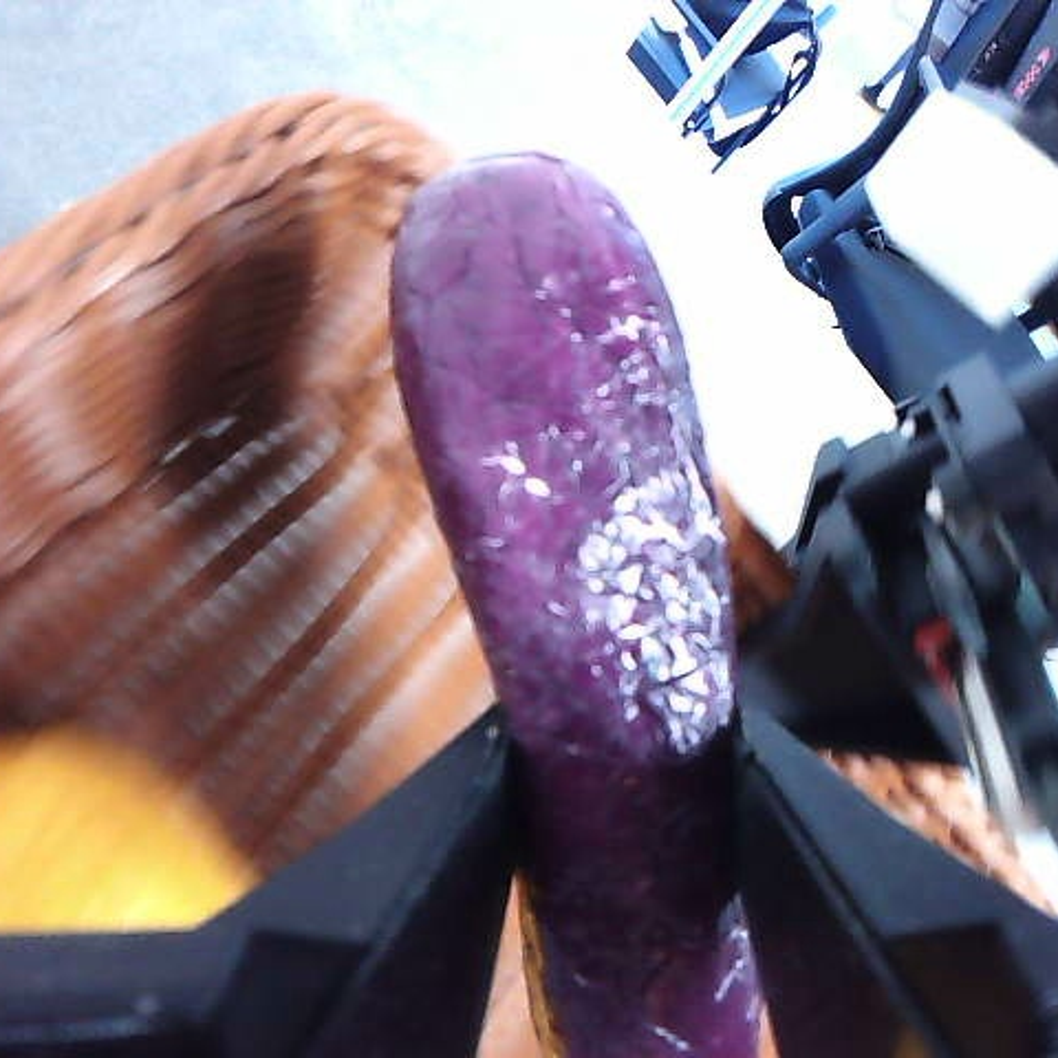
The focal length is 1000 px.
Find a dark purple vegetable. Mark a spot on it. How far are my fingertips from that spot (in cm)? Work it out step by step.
Where the fingertips would meet: at (622, 732), depth ≈ 13.3 cm
Dark purple vegetable: at (583, 660), depth ≈ 10.0 cm
Ahead = object depth - fingertip depth = 10.0 - 13.3 = -3.3 cm
Right of the fingertips ≈ -0.4 cm
Down from the fingertips ≈ -1.4 cm
Total distance = √(ahead² + right² + down²) = √((-3.3)² + (-0.4)² + (-1.4)²) = 3.6 cm
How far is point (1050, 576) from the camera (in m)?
0.209
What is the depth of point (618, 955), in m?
0.107
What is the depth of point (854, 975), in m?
0.054
